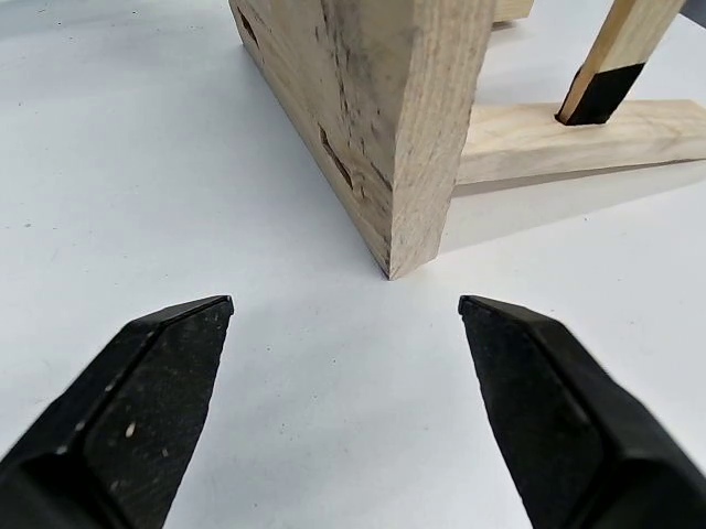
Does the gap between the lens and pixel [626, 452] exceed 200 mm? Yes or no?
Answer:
No
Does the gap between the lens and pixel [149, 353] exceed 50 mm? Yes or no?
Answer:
Yes
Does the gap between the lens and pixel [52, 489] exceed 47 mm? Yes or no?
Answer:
Yes
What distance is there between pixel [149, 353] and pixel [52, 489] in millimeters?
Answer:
84
